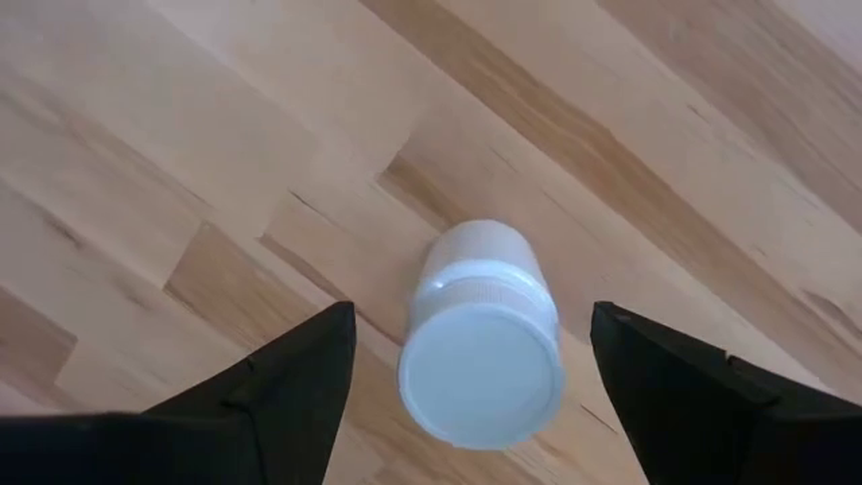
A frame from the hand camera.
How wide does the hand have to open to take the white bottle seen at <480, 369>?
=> 3.1 centimeters.
